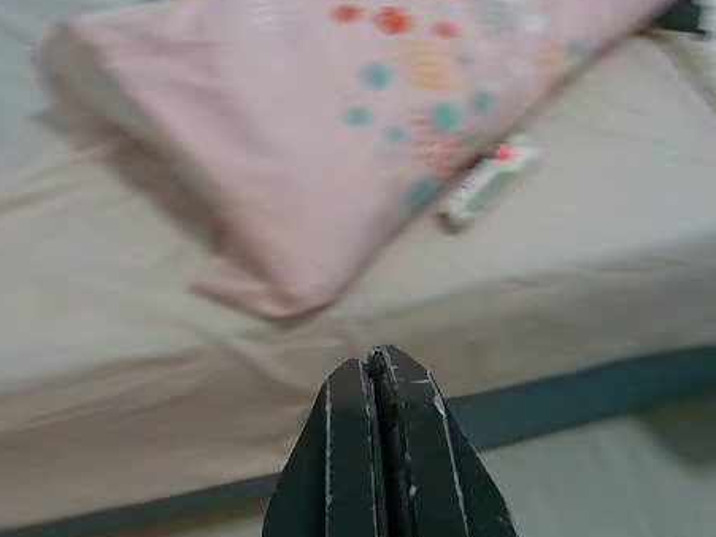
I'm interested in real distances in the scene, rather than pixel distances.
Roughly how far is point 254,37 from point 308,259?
0.678 ft

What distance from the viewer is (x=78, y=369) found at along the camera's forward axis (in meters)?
0.516

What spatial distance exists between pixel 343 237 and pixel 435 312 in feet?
0.364

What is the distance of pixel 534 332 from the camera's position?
2.055ft

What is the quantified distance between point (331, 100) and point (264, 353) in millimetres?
220

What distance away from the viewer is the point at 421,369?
0.100m

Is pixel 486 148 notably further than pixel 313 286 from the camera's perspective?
Yes

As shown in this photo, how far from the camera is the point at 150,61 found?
552 mm

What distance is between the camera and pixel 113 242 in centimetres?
58.7

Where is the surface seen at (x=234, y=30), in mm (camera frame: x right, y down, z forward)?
(-109, -208, 566)

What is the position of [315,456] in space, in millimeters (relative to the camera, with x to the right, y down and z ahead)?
(-5, 24, 82)

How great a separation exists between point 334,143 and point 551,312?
0.841ft

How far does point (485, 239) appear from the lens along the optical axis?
0.611 meters

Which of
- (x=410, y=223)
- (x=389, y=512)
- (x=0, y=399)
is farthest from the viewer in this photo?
(x=410, y=223)

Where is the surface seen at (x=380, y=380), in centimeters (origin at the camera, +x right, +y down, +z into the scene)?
(0.3, 1.6, 9.6)

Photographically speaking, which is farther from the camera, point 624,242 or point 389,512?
point 624,242

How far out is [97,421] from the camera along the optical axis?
53.4 centimetres

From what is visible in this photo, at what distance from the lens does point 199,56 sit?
0.550 meters

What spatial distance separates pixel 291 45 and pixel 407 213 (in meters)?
0.179

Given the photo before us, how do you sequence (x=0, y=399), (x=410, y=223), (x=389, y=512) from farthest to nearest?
(x=410, y=223)
(x=0, y=399)
(x=389, y=512)

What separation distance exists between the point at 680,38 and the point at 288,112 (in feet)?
1.727

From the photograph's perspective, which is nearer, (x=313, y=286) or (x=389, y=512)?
(x=389, y=512)

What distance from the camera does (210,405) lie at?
559 millimetres
